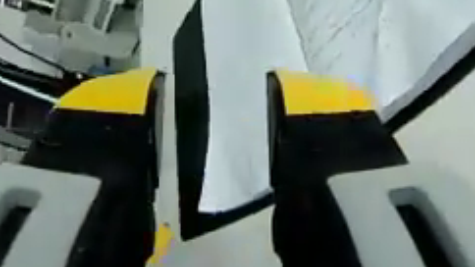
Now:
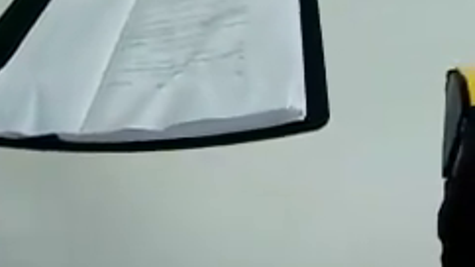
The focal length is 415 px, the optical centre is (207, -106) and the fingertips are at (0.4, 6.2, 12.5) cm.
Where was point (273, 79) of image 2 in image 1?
out of view
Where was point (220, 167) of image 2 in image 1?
out of view
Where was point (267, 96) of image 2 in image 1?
out of view
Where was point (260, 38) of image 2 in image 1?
out of view
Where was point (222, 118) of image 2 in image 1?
out of view
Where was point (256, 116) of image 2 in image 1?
out of view
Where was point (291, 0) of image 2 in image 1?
out of view
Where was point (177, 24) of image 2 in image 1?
out of view
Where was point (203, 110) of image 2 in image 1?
[445, 27]
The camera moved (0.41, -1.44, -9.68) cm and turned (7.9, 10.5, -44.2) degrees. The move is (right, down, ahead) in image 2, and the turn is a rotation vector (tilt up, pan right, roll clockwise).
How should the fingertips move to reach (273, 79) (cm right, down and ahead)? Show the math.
In image 1: out of view, so can't triangulate
Estimated depth ≈ 27.2 cm
Right of the camera ≈ 4.8 cm
Down from the camera ≈ 13.2 cm
From the fingertips = (right, down, depth) − fingertips = (4.8, 13.2, 27.2) − (0.4, 6.2, 12.5) = (4.4, 7.0, 14.7) cm
Would closing now pinch that exact spot? no
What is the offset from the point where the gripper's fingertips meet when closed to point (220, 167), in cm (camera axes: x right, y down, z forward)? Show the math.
In image 1: out of view, so can't triangulate
Estimated depth ≈ 23.2 cm
Right of the camera ≈ 0.9 cm
Down from the camera ≈ 18.1 cm
From the fingertips = (right, down, depth) − fingertips = (0.9, 18.1, 23.2) − (0.4, 6.2, 12.5) = (0.5, 11.9, 10.7) cm
Would closing now pinch that exact spot? no
